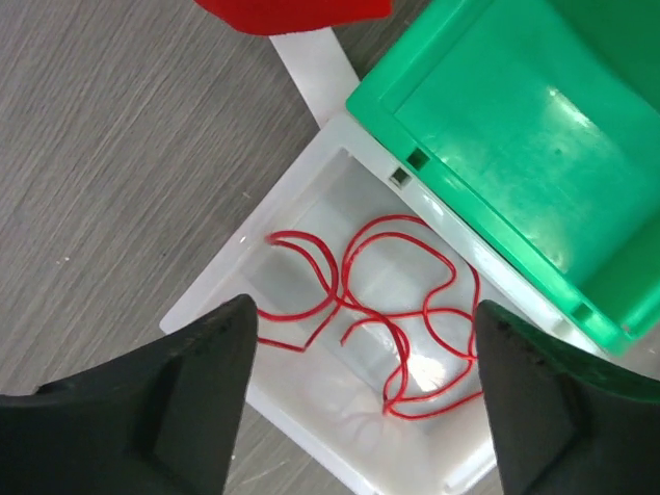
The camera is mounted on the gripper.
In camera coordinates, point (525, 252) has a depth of 17.0 centimetres.
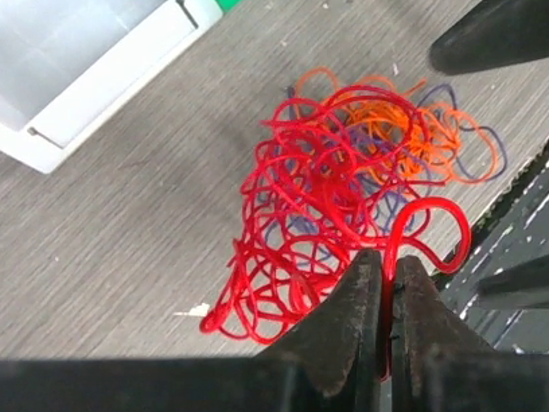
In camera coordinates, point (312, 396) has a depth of 4.4 centimetres.
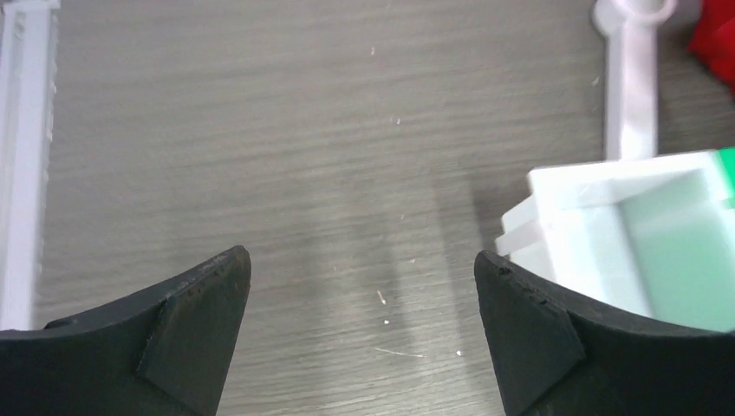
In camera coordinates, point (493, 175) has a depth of 30.6 centimetres.
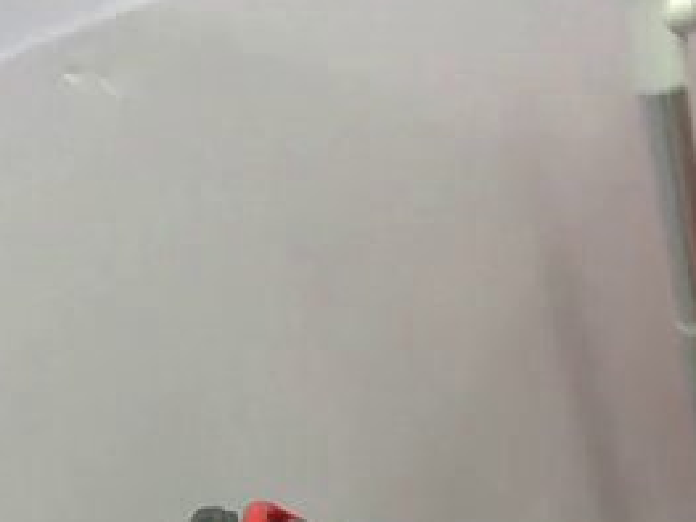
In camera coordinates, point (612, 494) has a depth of 85.7 centimetres.
